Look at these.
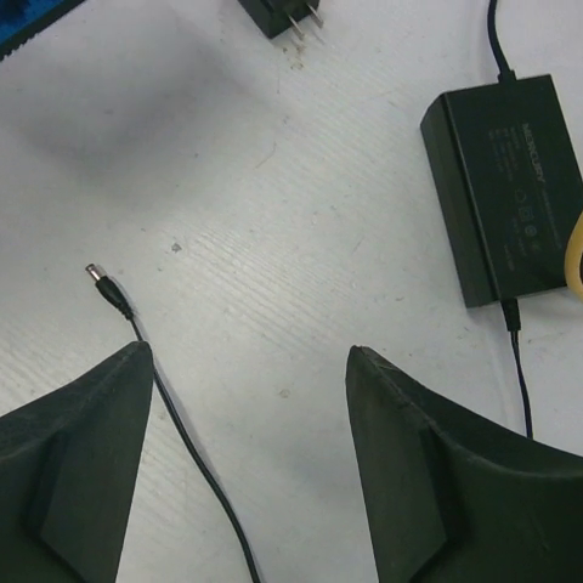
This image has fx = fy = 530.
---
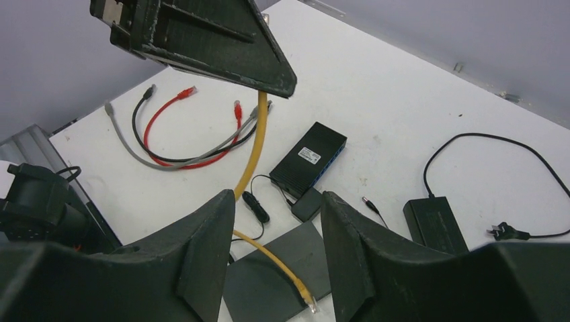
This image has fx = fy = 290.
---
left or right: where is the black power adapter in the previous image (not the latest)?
right
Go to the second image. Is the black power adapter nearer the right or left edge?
right
